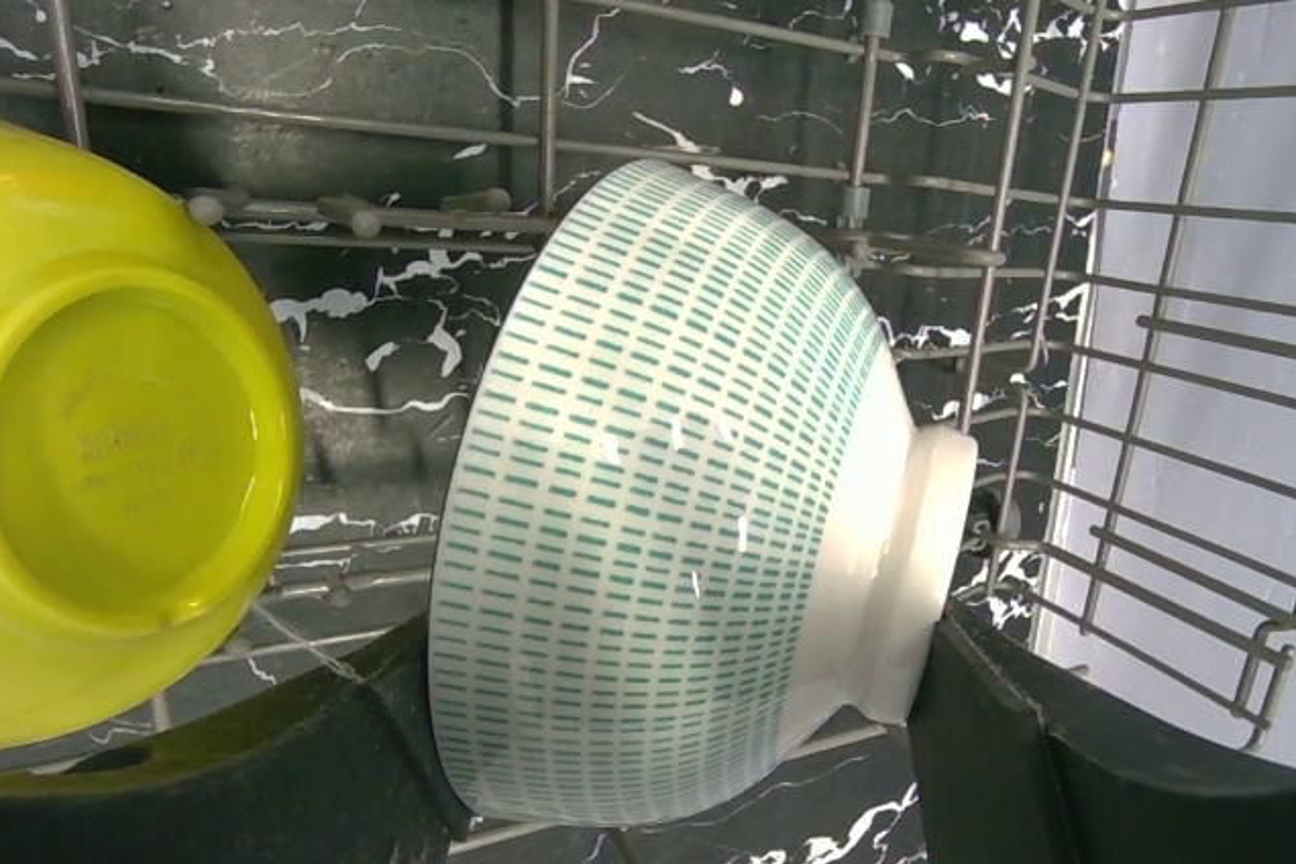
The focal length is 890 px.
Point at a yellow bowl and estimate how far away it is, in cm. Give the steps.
Pixel: (92, 412)
Opposite edges: (89, 155), (89, 722)
Size in pixels = 722 - 155 = 567 px
Real size ≈ 9.1 cm
Distance from the camera = focal length · real size / size in pixels = 890 · 9.1 / 567 = 14.3 cm
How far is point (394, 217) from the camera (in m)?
0.264
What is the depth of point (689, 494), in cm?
10.8
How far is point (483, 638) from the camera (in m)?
0.106
